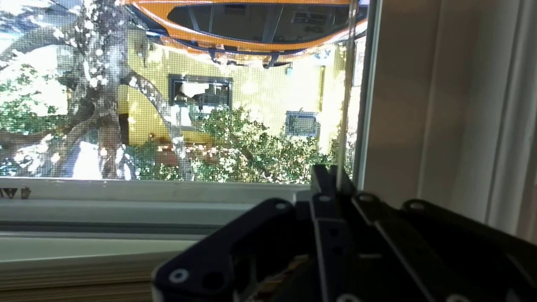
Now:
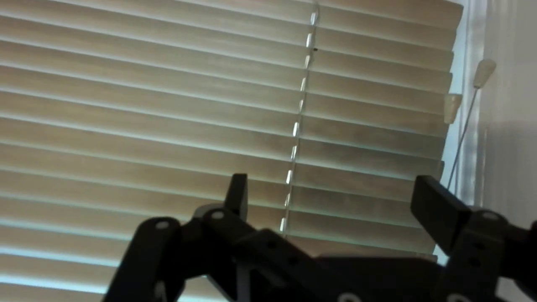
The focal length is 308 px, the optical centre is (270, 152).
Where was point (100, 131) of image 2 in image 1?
out of view
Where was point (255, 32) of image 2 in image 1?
out of view
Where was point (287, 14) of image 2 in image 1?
out of view
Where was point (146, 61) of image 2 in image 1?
out of view
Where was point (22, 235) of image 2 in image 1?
out of view
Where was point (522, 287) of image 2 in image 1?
on the gripper
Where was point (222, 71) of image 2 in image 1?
out of view
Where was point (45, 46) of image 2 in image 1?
out of view
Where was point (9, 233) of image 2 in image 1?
out of view
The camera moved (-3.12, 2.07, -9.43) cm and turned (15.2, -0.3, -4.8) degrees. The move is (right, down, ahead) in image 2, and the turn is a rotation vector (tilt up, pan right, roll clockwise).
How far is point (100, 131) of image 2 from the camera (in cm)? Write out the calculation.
Same point in image 1: out of view, so can't triangulate
Estimated depth ≈ 23.0 cm
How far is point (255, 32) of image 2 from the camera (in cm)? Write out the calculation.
Same point in image 1: out of view, so can't triangulate
Estimated depth ≈ 24.9 cm
